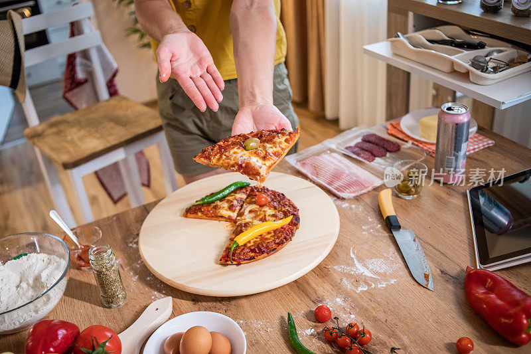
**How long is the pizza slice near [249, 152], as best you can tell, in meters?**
Around 0.191 meters long.

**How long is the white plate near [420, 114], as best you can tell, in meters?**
Around 0.174 meters long.

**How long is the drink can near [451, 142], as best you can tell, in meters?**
Around 0.157 meters long.

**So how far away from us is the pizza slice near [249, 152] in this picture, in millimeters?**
It's 1363 millimeters away.

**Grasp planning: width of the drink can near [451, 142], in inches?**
Maybe 2.4 inches.

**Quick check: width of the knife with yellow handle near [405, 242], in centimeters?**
Approximately 3.5 centimeters.

